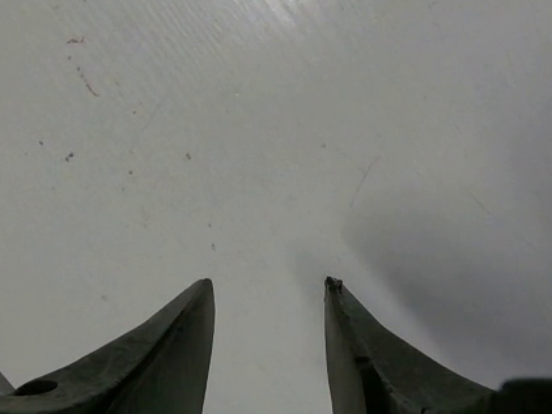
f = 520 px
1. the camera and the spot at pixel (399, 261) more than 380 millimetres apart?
No.
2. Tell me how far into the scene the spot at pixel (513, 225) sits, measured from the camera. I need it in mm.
162 millimetres.
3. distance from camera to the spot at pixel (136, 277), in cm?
24.5 centimetres.
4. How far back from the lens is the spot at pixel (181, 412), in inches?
4.2 inches.
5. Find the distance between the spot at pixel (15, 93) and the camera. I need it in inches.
9.0 inches.
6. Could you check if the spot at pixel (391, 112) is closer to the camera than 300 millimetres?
Yes.
